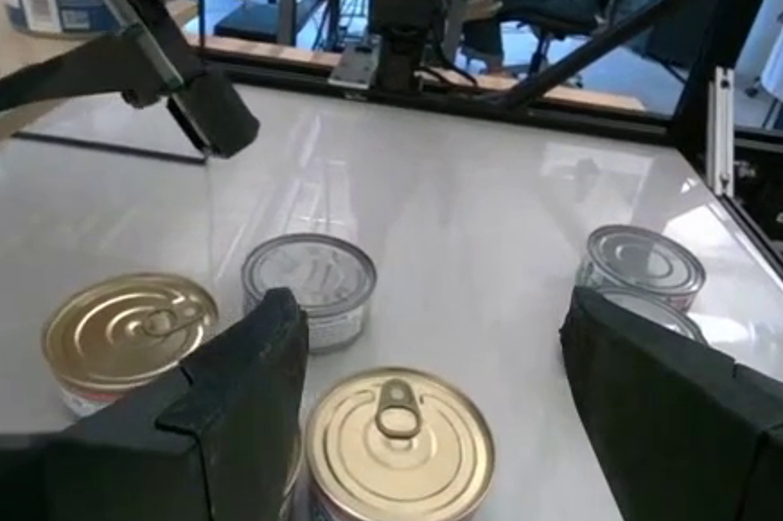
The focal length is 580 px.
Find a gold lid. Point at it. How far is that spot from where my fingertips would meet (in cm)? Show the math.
Where the fingertips would meet: pixel (433, 321), depth ≈ 11.0 cm
Gold lid: pixel (399, 455), depth ≈ 25.9 cm
Forward = object depth − fingertip depth = 25.9 − 11.0 = 14.9 cm
Right of the fingertips ≈ -0.1 cm
Down from the fingertips ≈ 8.6 cm
Distance = √(forward² + right² + down²) = √(14.9² + (-0.1)² + 8.6²) = 17.2 cm
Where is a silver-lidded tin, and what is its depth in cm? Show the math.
Location: (638, 261)
Opposite edges: (587, 250), (704, 281)
Apparent size = √((704 − 587)² + (281 − 250)²) = 121 px
Physical size ≈ 8.3 cm
Depth = focal length × physical size / apparent size = 580 × 8.3 / 121 = 39.8 cm
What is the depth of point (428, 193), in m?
0.55
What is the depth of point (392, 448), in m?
0.26
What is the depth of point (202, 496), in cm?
6.0
